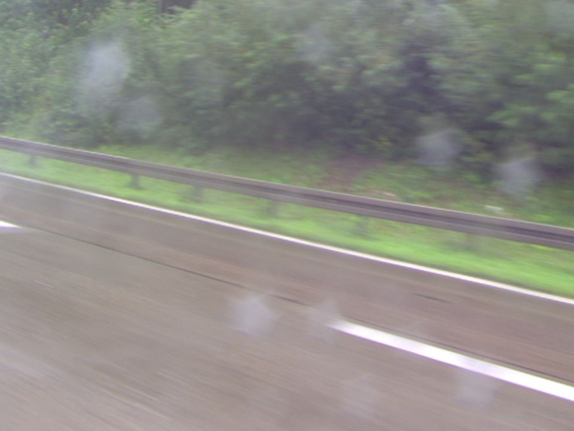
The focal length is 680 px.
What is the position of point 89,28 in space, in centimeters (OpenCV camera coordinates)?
(-877, -821, 3259)

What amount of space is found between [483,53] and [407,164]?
4.09 m

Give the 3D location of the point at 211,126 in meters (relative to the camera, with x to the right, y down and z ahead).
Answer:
(-2.19, -2.59, 21.05)

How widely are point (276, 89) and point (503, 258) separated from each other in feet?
30.0

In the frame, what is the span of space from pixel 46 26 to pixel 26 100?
10904mm

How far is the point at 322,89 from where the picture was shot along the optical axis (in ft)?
54.8

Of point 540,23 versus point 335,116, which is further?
point 335,116

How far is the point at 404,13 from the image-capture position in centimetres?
1653

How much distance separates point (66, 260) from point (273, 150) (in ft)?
39.8

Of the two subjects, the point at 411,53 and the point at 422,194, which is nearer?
the point at 422,194

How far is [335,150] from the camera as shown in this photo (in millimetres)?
17856

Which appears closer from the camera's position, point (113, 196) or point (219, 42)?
point (113, 196)

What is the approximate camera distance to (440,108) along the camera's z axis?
1639 centimetres

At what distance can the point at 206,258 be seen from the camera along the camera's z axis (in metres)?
8.70

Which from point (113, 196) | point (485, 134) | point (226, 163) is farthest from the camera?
point (226, 163)

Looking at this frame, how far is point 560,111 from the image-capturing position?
1203cm

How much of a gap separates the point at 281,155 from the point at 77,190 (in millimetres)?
5555

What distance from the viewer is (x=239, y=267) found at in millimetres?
8352

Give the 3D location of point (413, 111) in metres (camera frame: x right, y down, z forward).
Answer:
(3.11, -2.46, 16.47)

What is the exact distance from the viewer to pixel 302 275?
8268mm

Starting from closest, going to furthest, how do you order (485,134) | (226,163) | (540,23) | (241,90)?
(540,23) < (485,134) < (241,90) < (226,163)

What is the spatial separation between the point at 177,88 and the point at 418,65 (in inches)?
288

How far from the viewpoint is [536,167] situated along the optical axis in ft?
48.1
